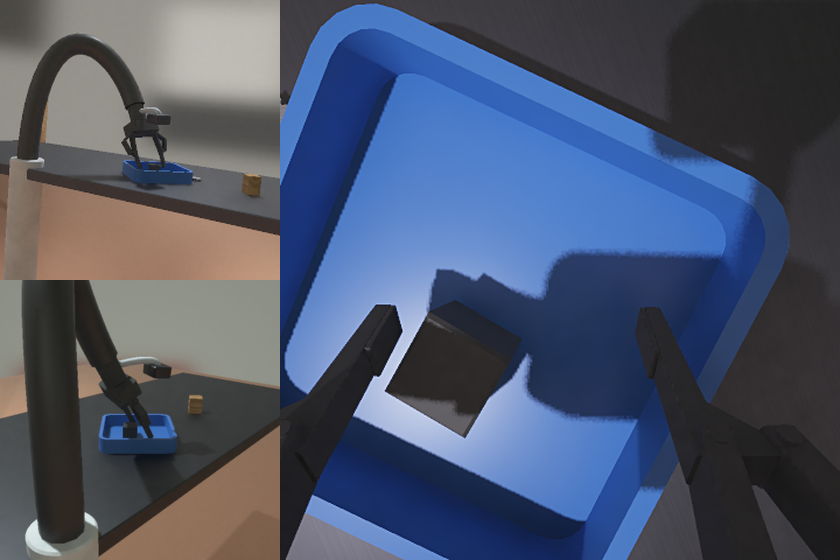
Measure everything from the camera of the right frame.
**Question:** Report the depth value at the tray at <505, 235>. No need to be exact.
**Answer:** About 14 cm from the camera.

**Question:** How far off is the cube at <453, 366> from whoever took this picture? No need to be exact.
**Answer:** Close to 12 cm.

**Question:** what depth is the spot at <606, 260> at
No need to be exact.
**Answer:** Around 14 cm.

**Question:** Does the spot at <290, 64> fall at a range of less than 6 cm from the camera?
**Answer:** no

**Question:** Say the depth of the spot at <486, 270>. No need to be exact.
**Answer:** Estimated at 14 cm.

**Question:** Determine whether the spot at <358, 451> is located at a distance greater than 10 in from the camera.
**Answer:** no

